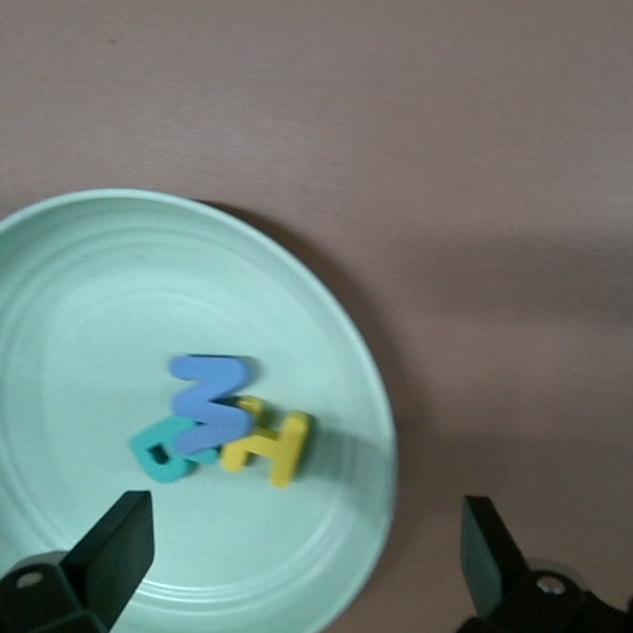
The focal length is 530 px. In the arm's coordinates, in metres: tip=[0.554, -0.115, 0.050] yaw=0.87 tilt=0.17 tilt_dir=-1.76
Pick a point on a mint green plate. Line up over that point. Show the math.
Mint green plate: pixel (67, 317)
Spot straight below the gripper: (334, 456)
Offset right in the picture ~ -0.114 m
Offset up in the picture ~ 0.056 m
Picture right, in the arm's axes = (cos(yaw), sin(yaw)) = (cos(0.87), sin(0.87)) = (0.645, 0.764)
Picture up, in the arm's axes = (-sin(yaw), cos(yaw)) = (-0.764, 0.645)
Move = offset right * picture right + offset up * picture up = -0.114 * (0.645, 0.764) + 0.056 * (-0.764, 0.645) = (-0.116, -0.051) m
Target = tip + move = (0.554, -0.115) + (-0.116, -0.051) = (0.438, -0.166) m
Length of the move = sqrt((-0.116)**2 + (-0.051)**2) = 0.127 m
Lined up already (within 0.02 m)? 0.127 >= 0.02, so no
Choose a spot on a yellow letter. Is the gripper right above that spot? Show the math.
Yellow letter: pixel (269, 446)
Spot straight below the gripper: (334, 456)
Offset right in the picture ~ -0.026 m
Offset up in the picture ~ 0.006 m
Picture right, in the arm's axes = (cos(yaw), sin(yaw)) = (cos(0.87), sin(0.87)) = (0.645, 0.764)
Picture up, in the arm's axes = (-sin(yaw), cos(yaw)) = (-0.764, 0.645)
Move = offset right * picture right + offset up * picture up = -0.026 * (0.645, 0.764) + 0.006 * (-0.764, 0.645) = (-0.021, -0.016) m
Target = tip + move = (0.554, -0.115) + (-0.021, -0.016) = (0.533, -0.131) m
Length of the move = sqrt((-0.021)**2 + (-0.016)**2) = 0.026 m
Lined up (within 0.02 m)? 0.026 >= 0.02, so no
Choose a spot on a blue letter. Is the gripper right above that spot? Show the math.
Blue letter: pixel (209, 392)
Spot straight below the gripper: (334, 456)
Offset right in the picture ~ -0.048 m
Offset up in the picture ~ 0.029 m
Picture right, in the arm's axes = (cos(yaw), sin(yaw)) = (cos(0.87), sin(0.87)) = (0.645, 0.764)
Picture up, in the arm's axes = (-sin(yaw), cos(yaw)) = (-0.764, 0.645)
Move = offset right * picture right + offset up * picture up = -0.048 * (0.645, 0.764) + 0.029 * (-0.764, 0.645) = (-0.053, -0.018) m
Target = tip + move = (0.554, -0.115) + (-0.053, -0.018) = (0.501, -0.133) m
Length of the move = sqrt((-0.053)**2 + (-0.018)**2) = 0.056 m
Lined up (within 0.02 m)? 0.056 >= 0.02, so no
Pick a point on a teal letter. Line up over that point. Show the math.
Teal letter: pixel (161, 452)
Spot straight below the gripper: (334, 456)
Offset right in the picture ~ -0.074 m
Offset up in the picture ~ -0.001 m
Picture right, in the arm's axes = (cos(yaw), sin(yaw)) = (cos(0.87), sin(0.87)) = (0.645, 0.764)
Picture up, in the arm's axes = (-sin(yaw), cos(yaw)) = (-0.764, 0.645)
Move = offset right * picture right + offset up * picture up = -0.074 * (0.645, 0.764) + (-0.001) * (-0.764, 0.645) = (-0.047, -0.057) m
Target = tip + move = (0.554, -0.115) + (-0.047, -0.057) = (0.507, -0.172) m
Length of the move = sqrt((-0.047)**2 + (-0.057)**2) = 0.074 m
Lined up already (within 0.02 m)? 0.074 >= 0.02, so no
